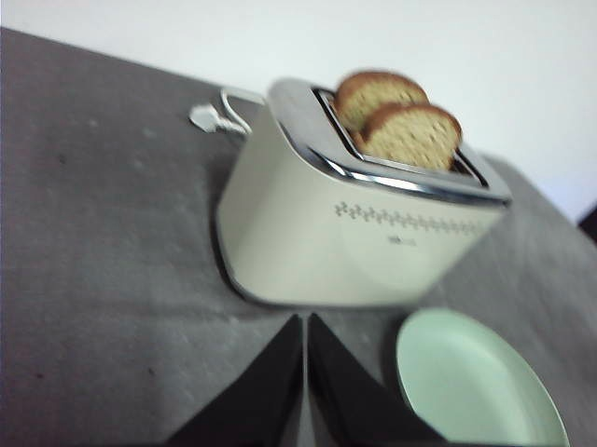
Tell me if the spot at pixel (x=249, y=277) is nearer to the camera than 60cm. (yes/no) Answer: Yes.
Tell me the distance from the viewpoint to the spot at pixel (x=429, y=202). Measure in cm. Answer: ~35.7cm.
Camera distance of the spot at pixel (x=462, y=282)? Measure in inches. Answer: ~24.5in.
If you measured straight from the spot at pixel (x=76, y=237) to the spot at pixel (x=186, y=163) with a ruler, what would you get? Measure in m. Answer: ~0.186m.
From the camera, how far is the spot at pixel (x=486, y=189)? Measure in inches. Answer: ~15.7in.
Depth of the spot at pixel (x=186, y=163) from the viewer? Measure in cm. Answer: ~54.1cm.
